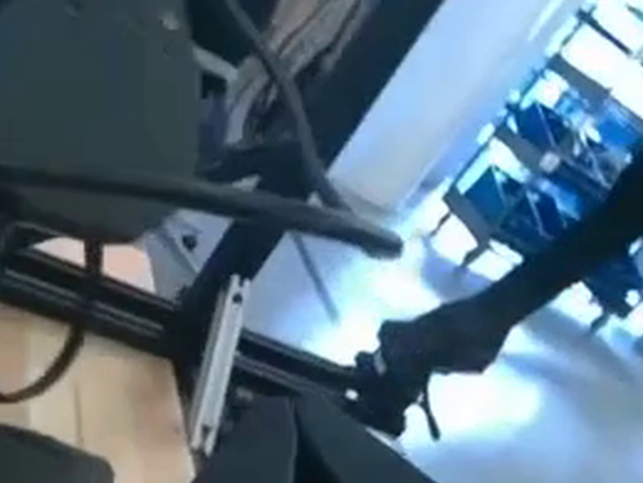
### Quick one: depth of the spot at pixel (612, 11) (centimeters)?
about 487.2 centimeters

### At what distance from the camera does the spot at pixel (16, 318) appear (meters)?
about 0.642 meters

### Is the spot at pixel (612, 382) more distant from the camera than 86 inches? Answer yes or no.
yes

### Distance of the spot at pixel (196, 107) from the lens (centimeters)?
about 22.2 centimeters

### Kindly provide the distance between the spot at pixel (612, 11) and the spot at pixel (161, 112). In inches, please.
about 201.2 inches

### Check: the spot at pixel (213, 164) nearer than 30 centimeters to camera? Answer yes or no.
no

